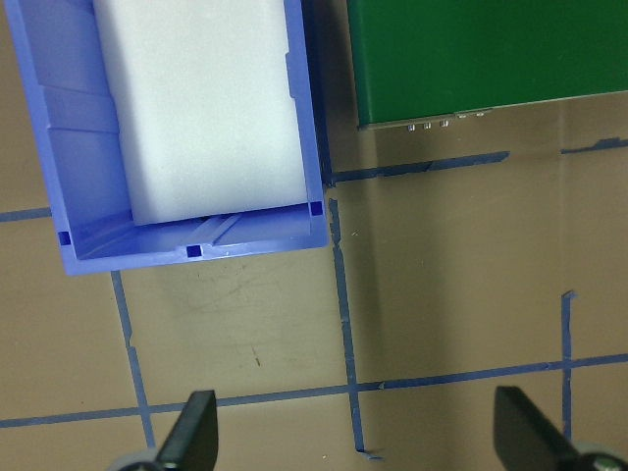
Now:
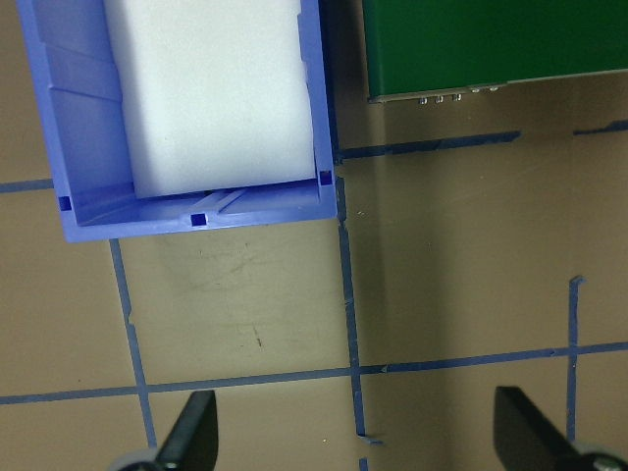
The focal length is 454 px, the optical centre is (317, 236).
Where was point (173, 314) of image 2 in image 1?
[173, 336]
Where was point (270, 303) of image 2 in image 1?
[268, 324]
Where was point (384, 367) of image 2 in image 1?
[381, 384]
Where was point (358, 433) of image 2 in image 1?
[357, 449]
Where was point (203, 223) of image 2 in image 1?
[198, 254]
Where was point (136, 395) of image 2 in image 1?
[138, 416]
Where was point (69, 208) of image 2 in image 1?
[68, 243]
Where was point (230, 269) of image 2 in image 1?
[227, 291]
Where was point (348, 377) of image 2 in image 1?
[346, 394]
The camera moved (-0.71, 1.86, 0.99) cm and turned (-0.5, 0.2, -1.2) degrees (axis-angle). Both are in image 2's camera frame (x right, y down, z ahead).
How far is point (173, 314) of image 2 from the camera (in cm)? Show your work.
Same point in image 1: (173, 336)
Lens distortion: small
Corrected for the turn = (173, 336) rotated by (0.5, -0.2, 1.2) degrees = (170, 329)
Shift in y = 329 - 314 = 15 px
Pixels from centre = 329 - 236 = 93 px
Depth = (focal length * move down - pixels from centre * move ahead) / shift = (454 * 1.86 - 93 * 0.99) / 15 = (844.44 - 92.07) / 15 = 752.37 / 15 = 50.2 cm
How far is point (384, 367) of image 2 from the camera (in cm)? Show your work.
Same point in image 1: (381, 384)
Lens distortion: small
Corrected for the turn = (381, 384) rotated by (0.5, -0.2, 1.2) degrees = (376, 381)
Shift in y = 381 - 367 = 14 px
Pixels from centre = 381 - 236 = 145 px
Depth = (focal length * move down - pixels from centre * move ahead) / shift = (454 * 1.86 - 145 * 0.99) / 14 = (844.44 - 143.55) / 14 = 700.89 / 14 = 50.1 cm
